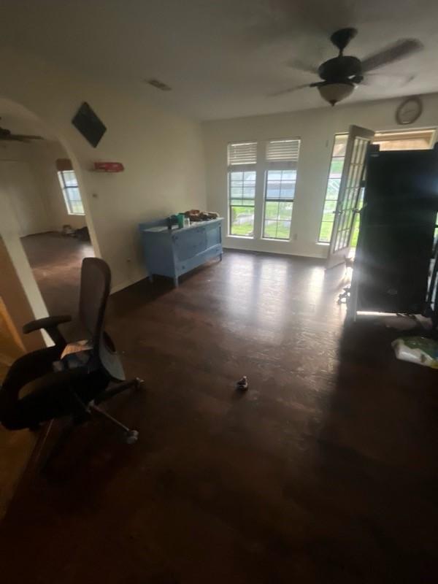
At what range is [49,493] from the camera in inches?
48.9

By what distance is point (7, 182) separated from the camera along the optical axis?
654cm

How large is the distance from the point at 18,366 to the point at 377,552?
1.84m

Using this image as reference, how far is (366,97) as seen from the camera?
3.40m

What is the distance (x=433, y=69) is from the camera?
2.48 metres

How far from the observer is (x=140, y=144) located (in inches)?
138

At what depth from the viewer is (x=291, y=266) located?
169 inches

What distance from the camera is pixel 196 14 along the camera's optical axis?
1.62 metres

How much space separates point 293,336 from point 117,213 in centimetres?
279

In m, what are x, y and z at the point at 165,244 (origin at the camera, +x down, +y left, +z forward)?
(-0.67, 0.75, 3.38)

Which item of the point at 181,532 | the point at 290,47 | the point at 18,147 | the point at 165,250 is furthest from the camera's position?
the point at 18,147

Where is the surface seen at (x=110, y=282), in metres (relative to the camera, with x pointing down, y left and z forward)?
(-0.04, 0.52, 1.17)

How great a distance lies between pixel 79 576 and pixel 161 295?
8.61 ft

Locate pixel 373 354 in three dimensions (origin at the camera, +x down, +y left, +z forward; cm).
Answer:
(56, -138, 216)

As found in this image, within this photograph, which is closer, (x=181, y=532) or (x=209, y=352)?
(x=181, y=532)

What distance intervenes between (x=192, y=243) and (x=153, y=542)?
3258mm

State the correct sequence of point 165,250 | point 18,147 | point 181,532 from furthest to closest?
point 18,147 → point 165,250 → point 181,532

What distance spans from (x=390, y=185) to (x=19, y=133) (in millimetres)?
7612

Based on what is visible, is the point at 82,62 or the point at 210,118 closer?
the point at 82,62

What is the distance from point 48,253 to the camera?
211 inches

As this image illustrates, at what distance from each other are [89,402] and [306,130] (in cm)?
483

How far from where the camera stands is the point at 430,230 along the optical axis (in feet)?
7.24

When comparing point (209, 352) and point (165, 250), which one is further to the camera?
point (165, 250)
